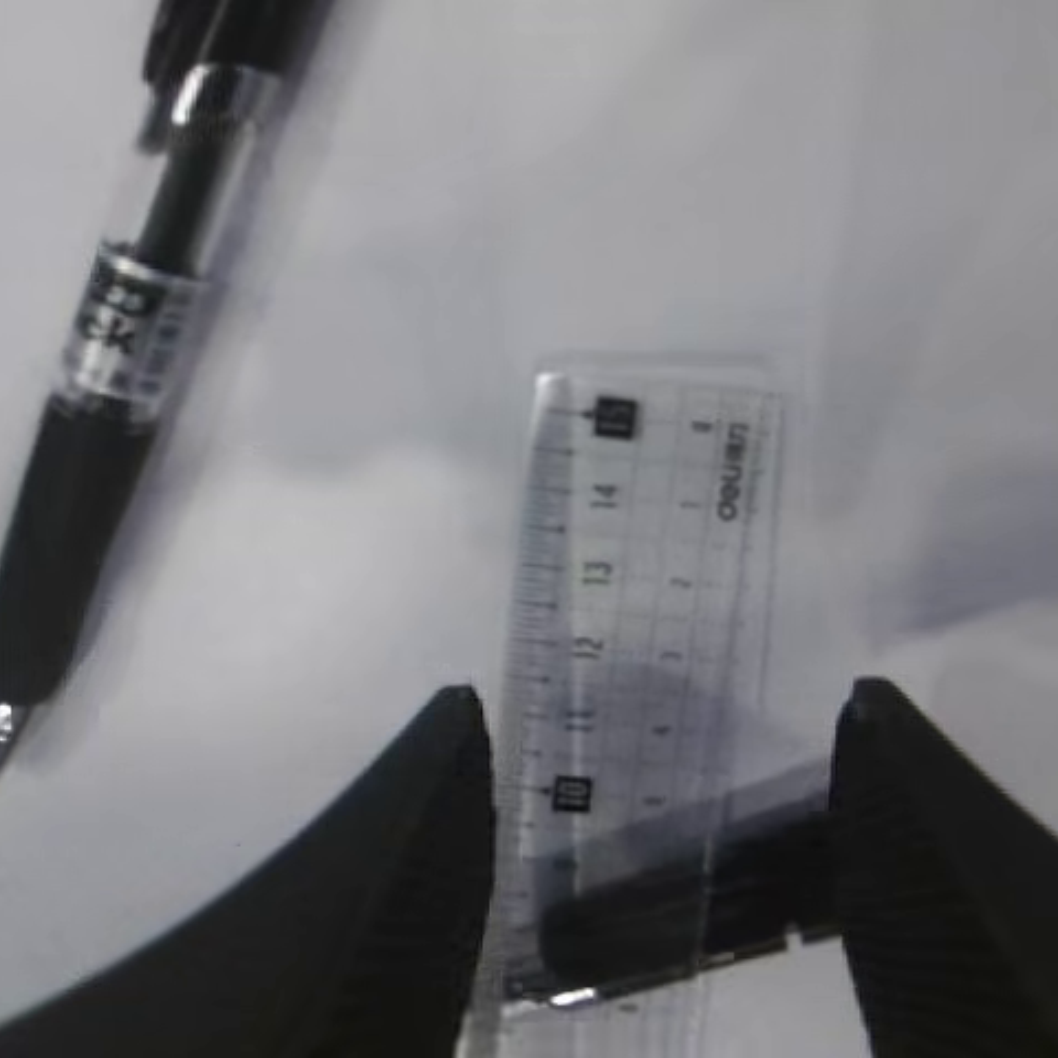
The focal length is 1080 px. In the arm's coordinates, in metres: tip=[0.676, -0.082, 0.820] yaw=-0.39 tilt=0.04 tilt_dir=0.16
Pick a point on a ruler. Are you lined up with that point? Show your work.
Ruler: at (642, 600)
Going straight down, the gripper lands at: (647, 605)
Error right in the image: about 0.000 m
Error up in the image: about 0.001 m
Image right, in the arm's axes = (cos(yaw), sin(yaw)) = (cos(-0.39), sin(-0.39)) = (0.925, -0.380)
Image up, in the arm's axes = (-sin(yaw), cos(yaw)) = (0.380, 0.925)
Move = error right * image right + error up * image up = 0.000 * (0.925, -0.380) + 0.001 * (0.380, 0.925) = (0.000, 0.001) m
New position = tip + move = (0.676, -0.082) + (0.000, 0.001) = (0.676, -0.081) m
Distance to move = sqrt(0.000^2 + 0.001^2) = 0.001 m
Lined up (within 0.02 m)? 0.001 < 0.02, so yes
